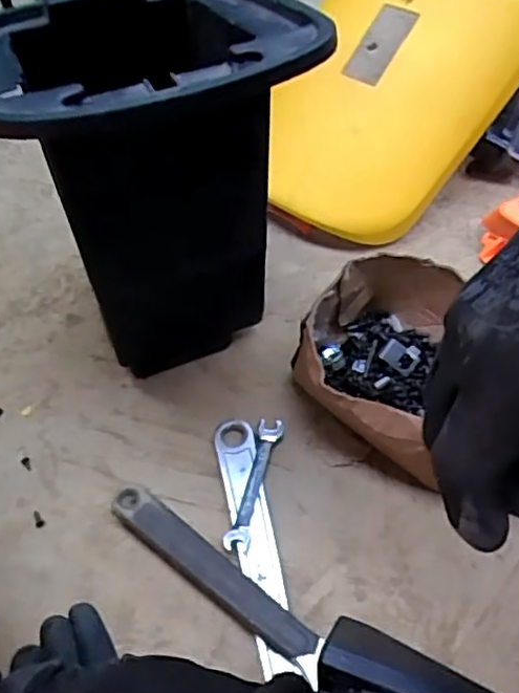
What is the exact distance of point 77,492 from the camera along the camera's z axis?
23.88 inches

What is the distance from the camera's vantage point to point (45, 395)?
2.192ft

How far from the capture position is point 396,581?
55.0 cm

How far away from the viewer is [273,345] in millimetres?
703

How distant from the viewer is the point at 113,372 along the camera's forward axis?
0.682 m

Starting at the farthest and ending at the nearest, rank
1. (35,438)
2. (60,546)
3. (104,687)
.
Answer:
1. (35,438)
2. (60,546)
3. (104,687)

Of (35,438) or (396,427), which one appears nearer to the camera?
(396,427)

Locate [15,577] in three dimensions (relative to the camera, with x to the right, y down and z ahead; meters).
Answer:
(-0.206, 0.194, 0.548)

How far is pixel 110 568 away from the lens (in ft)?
1.827

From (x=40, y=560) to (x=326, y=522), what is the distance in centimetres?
25.1

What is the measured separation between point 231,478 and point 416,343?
0.775 feet

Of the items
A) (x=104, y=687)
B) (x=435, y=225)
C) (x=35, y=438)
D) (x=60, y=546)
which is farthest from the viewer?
(x=435, y=225)

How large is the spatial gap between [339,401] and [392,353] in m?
0.133

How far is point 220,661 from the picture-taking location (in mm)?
513

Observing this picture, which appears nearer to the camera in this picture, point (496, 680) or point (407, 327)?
point (496, 680)

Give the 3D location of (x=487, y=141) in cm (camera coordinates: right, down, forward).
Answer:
(28.6, -25.8, 80.4)

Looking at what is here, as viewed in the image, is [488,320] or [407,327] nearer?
[488,320]

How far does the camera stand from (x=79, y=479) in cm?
61.4

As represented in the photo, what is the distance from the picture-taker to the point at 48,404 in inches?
26.06

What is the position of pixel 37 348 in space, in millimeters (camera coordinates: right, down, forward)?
(-245, 2, 704)

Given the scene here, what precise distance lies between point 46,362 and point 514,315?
573 mm

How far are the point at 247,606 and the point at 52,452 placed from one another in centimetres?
24.8

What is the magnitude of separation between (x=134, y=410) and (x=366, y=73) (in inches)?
31.35
